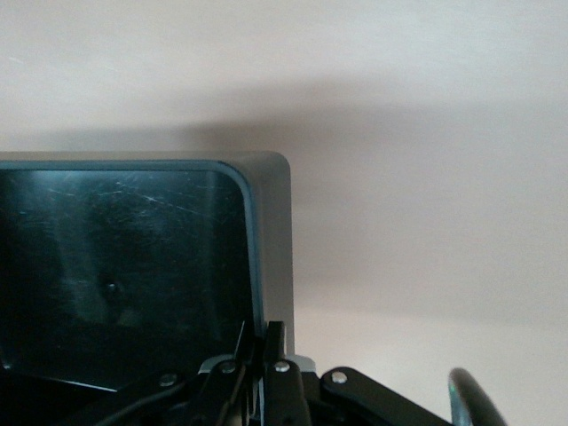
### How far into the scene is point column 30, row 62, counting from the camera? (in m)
0.441 meters

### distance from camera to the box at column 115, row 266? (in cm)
24.0 centimeters

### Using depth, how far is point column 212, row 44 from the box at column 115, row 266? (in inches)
10.7 inches

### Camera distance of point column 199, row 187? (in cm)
20.3 centimeters

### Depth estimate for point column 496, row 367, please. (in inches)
18.6 inches

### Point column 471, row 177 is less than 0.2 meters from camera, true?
no

